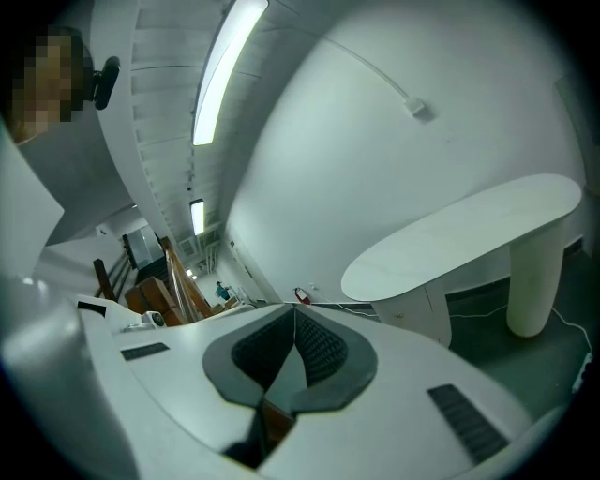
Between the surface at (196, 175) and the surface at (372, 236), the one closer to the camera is the surface at (372, 236).
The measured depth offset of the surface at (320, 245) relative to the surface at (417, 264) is ninety-eight centimetres.
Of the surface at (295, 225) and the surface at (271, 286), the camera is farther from the surface at (271, 286).
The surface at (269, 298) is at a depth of three hundred thirty-six centimetres.
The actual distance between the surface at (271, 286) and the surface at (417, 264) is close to two hundred seventy-seven centimetres.
